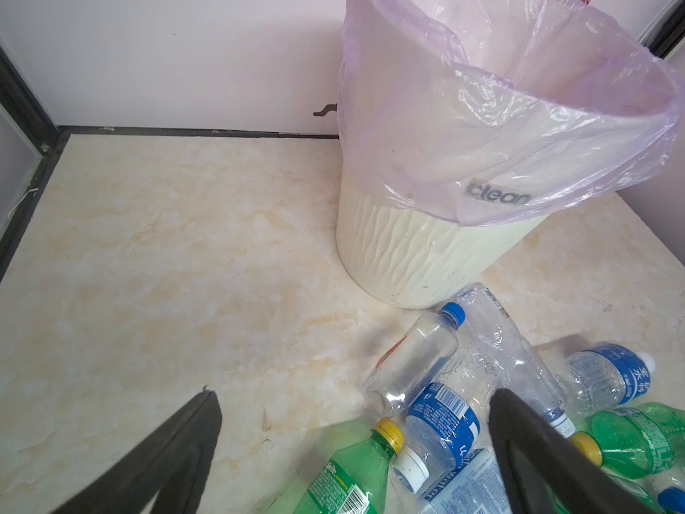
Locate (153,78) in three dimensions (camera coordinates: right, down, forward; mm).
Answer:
(-310, -276, 473)

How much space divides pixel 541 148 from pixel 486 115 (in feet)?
0.142

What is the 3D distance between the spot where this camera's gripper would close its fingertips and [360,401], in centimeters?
27.0

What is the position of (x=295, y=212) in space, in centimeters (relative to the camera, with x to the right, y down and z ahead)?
(-7.5, -6.9, 46.7)

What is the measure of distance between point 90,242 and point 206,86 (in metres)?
0.298

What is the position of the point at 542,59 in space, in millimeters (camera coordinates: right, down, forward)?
(231, -213, 315)

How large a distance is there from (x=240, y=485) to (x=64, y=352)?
0.754 ft

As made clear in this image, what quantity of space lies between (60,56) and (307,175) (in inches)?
15.42

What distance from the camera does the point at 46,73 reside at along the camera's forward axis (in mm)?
442

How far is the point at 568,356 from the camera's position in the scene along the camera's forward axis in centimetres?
41.2

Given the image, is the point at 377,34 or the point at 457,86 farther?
the point at 377,34

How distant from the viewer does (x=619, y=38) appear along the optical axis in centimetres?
25.2

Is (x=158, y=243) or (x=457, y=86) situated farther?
(x=158, y=243)

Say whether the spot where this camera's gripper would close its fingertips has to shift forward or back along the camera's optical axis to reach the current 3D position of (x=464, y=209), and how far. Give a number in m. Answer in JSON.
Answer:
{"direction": "forward", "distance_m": 0.130}

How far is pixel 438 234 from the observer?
0.856ft

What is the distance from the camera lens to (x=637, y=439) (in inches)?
12.18

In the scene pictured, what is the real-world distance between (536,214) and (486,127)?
10.2 cm

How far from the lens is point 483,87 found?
0.495 ft

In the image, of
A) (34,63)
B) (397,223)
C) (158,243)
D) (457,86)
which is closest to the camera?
(457,86)

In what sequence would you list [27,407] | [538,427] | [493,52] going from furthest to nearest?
[493,52] > [27,407] > [538,427]

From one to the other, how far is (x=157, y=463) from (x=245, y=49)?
55.0 cm

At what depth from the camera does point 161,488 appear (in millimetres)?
81

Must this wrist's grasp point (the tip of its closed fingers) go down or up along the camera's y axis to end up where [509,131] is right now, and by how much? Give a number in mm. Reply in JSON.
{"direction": "up", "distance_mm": 116}

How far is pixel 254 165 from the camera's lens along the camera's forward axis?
1.664 ft

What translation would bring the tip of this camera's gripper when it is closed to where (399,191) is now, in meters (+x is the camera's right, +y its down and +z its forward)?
(0.046, -0.099, 0.141)

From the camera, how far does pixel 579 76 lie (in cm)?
28.5

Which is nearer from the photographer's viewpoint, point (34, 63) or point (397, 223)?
point (397, 223)
